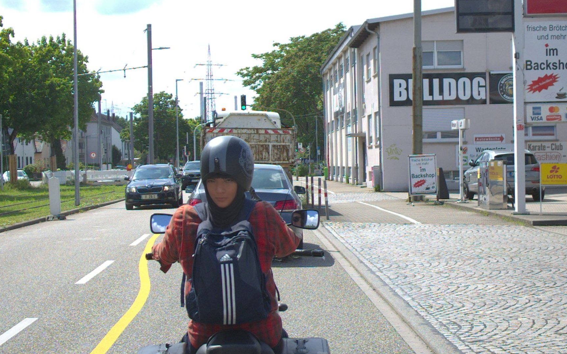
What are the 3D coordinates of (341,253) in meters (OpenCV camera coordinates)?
(0.97, 1.26, 18.89)

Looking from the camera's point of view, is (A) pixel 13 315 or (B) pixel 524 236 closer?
(A) pixel 13 315

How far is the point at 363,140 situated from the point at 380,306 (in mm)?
51897

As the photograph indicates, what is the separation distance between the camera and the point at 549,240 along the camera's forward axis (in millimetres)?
19450

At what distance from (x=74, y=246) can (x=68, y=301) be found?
25.7 ft

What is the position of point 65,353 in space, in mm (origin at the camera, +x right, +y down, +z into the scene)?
(-1780, 1430, 9227)

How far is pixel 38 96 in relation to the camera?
72999mm

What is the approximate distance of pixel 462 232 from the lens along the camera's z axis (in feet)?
72.5

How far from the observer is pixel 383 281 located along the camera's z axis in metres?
14.3

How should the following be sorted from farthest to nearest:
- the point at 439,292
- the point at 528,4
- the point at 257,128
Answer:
the point at 257,128 → the point at 528,4 → the point at 439,292

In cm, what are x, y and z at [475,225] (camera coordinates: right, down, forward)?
(403, 101, 2374)

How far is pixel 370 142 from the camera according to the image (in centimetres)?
5953

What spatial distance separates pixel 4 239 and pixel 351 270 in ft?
30.9

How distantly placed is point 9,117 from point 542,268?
204 ft

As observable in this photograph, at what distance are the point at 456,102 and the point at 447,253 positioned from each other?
107ft

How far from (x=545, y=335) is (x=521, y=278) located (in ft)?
13.9

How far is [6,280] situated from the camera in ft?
48.4

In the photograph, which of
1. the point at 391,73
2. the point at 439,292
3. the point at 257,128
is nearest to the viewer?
the point at 439,292

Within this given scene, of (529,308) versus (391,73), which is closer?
(529,308)

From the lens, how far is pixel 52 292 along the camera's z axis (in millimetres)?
13199

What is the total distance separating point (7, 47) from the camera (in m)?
57.8

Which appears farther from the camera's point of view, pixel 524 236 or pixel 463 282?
pixel 524 236

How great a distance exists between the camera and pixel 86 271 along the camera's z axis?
15.7 meters
